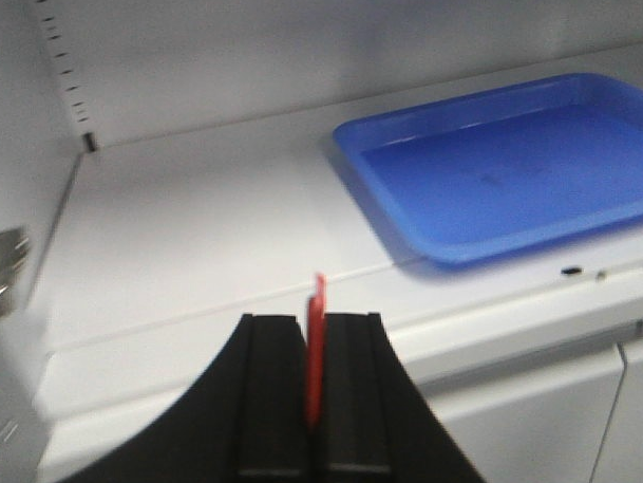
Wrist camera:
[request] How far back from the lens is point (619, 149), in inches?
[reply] That's 20.1in.
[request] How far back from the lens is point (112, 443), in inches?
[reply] That's 12.1in.
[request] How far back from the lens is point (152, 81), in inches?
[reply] That's 25.0in.
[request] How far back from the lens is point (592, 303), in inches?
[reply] That's 14.2in.
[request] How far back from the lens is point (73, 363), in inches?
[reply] That's 14.0in.
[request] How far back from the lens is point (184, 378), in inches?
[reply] That's 13.2in.
